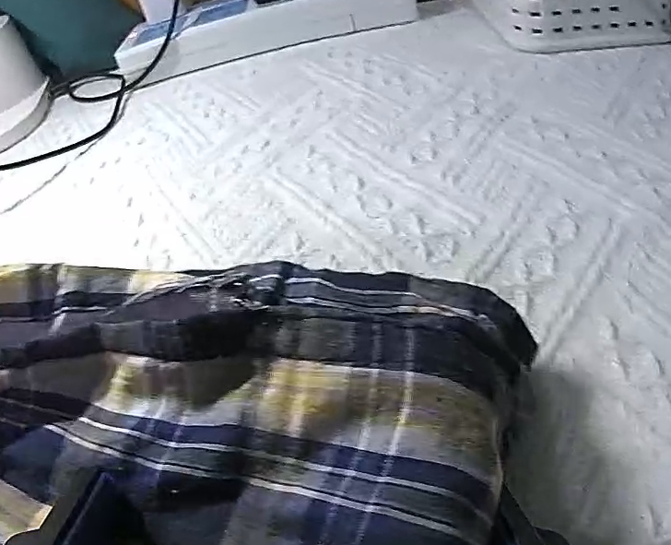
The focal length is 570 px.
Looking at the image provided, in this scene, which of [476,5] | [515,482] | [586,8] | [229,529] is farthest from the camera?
[476,5]

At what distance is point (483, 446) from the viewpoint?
0.302ft

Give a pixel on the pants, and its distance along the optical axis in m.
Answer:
(254, 530), 0.088 m

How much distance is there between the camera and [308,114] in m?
0.253

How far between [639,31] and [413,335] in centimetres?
23.9

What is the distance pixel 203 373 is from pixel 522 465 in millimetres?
74

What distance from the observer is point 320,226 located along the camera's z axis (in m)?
0.194

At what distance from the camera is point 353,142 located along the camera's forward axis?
0.228 metres

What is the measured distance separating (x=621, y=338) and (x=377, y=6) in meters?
0.247

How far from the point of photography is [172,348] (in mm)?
110

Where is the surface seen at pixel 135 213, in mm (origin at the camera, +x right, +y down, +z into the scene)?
(-83, -26, 228)

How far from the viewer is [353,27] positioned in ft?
1.027

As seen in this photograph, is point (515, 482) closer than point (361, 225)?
Yes

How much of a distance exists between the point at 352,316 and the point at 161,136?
20.4 cm

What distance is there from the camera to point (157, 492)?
0.319ft

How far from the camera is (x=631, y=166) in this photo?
183 millimetres

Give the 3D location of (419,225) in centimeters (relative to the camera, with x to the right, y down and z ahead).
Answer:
(2.7, -1.5, 18.3)

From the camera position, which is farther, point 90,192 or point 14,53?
point 14,53
